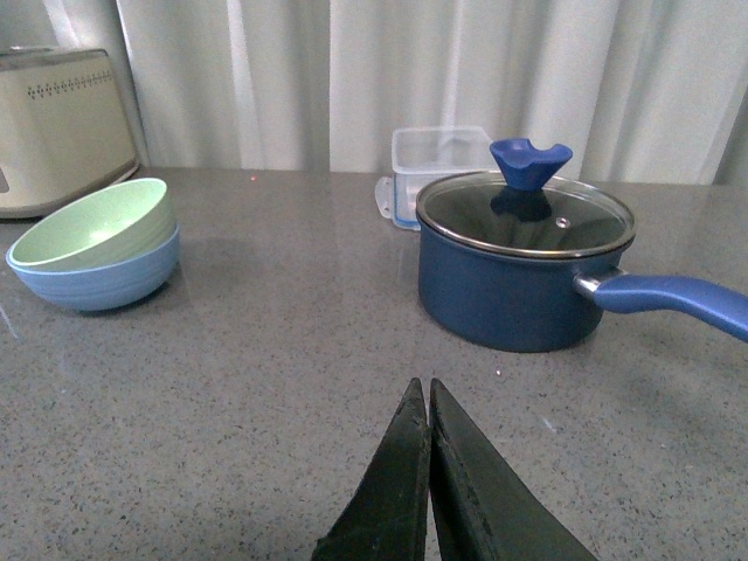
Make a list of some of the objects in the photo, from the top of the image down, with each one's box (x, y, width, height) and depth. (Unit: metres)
1. white curtain: [0, 0, 748, 186], 0.676 m
2. beige toaster: [0, 48, 139, 171], 0.598 m
3. clear plastic container: [376, 126, 121, 104], 0.740 m
4. blue pot with lid: [416, 139, 332, 213], 0.308 m
5. light green bowl: [8, 178, 168, 94], 0.463 m
6. blue bowl: [6, 226, 174, 85], 0.371 m

